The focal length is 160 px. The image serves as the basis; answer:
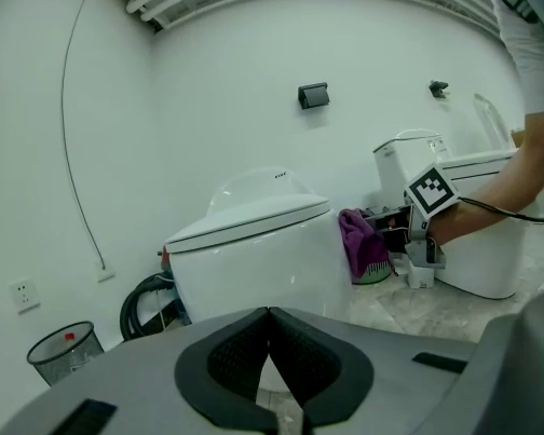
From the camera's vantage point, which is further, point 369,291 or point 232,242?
point 369,291

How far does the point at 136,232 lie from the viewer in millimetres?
700

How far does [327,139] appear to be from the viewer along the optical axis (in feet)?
3.123

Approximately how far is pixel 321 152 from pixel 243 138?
49.3 cm

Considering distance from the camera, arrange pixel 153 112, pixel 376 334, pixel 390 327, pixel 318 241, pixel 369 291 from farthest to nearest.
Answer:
pixel 153 112 > pixel 369 291 > pixel 390 327 > pixel 318 241 > pixel 376 334

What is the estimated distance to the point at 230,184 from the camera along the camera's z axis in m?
0.687

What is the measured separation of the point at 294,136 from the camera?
0.965 m

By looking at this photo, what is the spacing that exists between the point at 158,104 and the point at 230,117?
2.235 feet

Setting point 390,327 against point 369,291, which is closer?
point 390,327

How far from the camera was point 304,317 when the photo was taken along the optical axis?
3.58 inches

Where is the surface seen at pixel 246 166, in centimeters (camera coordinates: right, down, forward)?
(-15.7, -31.8, 99.3)

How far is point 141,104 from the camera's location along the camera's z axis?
34.00 inches

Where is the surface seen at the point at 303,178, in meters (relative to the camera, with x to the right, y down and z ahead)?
(0.193, -0.237, 0.973)

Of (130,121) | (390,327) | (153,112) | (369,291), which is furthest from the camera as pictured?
(153,112)

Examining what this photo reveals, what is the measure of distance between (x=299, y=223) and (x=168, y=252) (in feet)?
0.665

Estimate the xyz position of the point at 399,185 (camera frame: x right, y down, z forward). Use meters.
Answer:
(0.569, -0.151, 0.622)

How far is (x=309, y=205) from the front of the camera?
227mm

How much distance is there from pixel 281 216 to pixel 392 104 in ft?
4.518

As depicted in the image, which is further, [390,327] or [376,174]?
[376,174]

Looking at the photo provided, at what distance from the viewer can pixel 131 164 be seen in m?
0.741

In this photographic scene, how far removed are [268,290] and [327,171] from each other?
3.023ft

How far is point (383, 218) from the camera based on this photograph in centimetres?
26.0

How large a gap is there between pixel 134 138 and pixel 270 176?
0.912 meters
